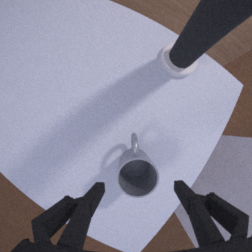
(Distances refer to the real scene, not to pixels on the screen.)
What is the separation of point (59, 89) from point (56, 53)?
97 mm

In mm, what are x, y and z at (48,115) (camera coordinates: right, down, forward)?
(-184, -26, 354)

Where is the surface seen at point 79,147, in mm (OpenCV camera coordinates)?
(-104, 48, 353)

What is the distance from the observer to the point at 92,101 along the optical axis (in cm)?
35.4

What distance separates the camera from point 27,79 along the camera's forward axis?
35.4 centimetres

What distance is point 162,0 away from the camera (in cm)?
46.2

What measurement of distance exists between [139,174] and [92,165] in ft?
0.36

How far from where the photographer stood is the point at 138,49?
354mm

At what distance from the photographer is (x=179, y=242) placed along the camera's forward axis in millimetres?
1121

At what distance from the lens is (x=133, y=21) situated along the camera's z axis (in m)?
0.35

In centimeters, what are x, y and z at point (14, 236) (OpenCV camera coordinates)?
(-119.7, 114.4, 112.1)

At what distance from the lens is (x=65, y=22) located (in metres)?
0.35

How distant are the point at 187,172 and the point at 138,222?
0.17 meters

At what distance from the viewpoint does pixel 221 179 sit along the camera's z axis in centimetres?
69.4

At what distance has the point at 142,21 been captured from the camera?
35.4 centimetres

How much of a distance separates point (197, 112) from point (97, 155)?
9.92 inches
